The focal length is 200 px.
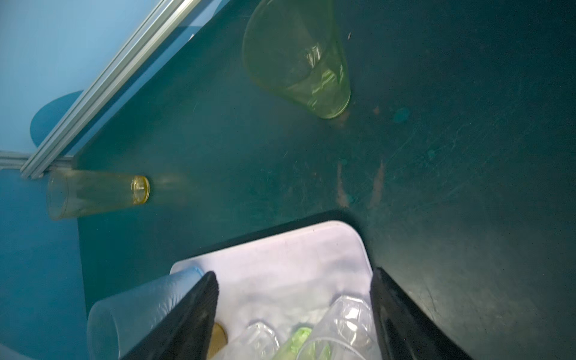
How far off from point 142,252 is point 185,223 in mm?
165

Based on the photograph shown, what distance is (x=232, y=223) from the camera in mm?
353

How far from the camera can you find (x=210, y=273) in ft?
0.303

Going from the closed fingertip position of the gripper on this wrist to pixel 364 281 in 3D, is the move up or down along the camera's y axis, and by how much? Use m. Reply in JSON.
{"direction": "down", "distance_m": 0.087}

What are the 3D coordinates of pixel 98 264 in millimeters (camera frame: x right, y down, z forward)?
(-525, 255, 553)

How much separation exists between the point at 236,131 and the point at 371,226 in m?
0.258

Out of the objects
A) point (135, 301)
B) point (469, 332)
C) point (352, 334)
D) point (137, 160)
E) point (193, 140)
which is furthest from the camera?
point (137, 160)

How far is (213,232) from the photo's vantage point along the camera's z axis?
1.222ft

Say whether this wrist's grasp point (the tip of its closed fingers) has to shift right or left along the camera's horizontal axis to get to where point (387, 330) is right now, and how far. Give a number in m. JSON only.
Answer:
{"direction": "right", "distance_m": 0.040}

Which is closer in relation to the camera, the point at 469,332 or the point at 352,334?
the point at 469,332

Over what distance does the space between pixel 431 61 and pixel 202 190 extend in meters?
0.403

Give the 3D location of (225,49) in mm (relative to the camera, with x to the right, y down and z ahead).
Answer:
(-122, -205, 383)

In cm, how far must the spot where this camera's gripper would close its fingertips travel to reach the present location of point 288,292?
23.9

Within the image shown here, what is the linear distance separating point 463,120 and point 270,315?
13.91 inches

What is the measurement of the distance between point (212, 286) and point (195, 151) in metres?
0.359

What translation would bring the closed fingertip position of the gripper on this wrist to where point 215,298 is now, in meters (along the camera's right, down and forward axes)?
(-0.034, 0.009, 0.001)

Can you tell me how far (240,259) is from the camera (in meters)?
0.339

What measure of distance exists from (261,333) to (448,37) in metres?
0.451

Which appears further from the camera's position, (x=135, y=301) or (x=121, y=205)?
(x=121, y=205)

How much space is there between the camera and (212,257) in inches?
14.43

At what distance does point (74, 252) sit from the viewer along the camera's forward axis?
0.599m

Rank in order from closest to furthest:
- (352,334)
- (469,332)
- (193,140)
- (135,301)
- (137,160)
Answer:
(469,332) → (352,334) → (135,301) → (193,140) → (137,160)

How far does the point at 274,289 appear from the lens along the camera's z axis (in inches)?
12.13

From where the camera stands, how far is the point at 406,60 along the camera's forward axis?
24.7 centimetres

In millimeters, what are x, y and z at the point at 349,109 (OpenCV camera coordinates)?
(81, -70, 275)

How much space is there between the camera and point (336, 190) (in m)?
0.277

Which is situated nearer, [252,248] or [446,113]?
[446,113]
